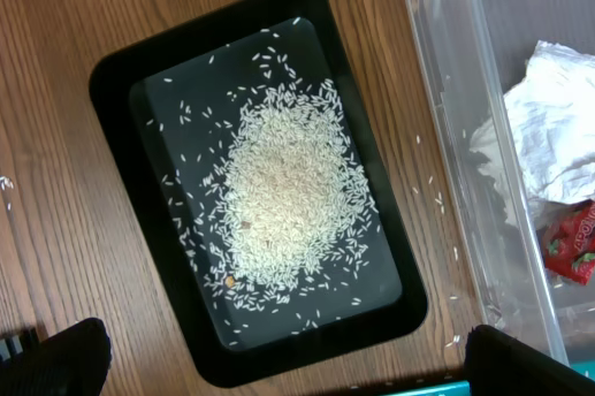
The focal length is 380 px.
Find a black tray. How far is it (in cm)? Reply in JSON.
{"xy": [237, 357], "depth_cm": 32.6}
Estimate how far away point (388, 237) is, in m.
0.308
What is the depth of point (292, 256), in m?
0.314
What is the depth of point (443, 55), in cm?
29.1
